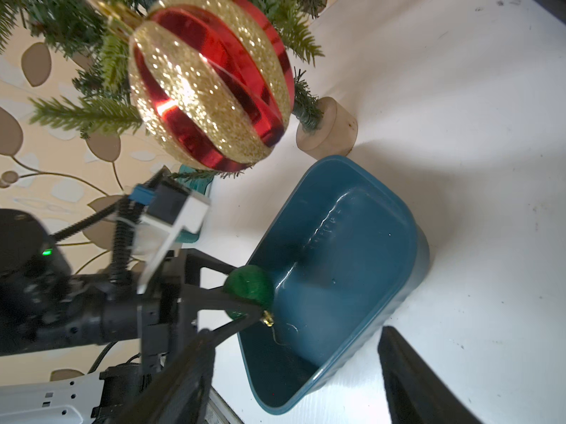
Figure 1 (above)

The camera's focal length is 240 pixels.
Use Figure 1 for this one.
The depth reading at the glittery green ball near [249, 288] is 10.6 inches.
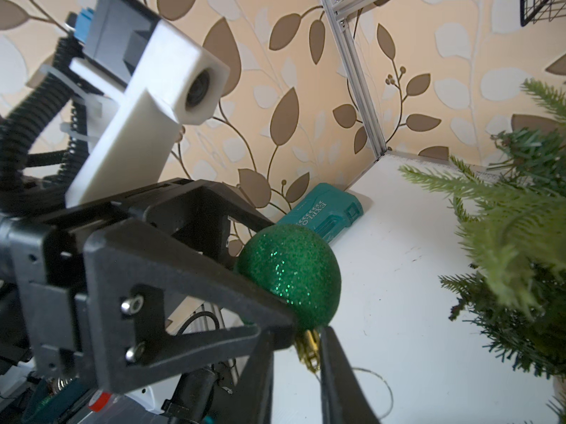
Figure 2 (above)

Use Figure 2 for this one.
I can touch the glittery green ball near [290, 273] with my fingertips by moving 0.0 inches left, 0.4 inches up and 1.1 inches forward.
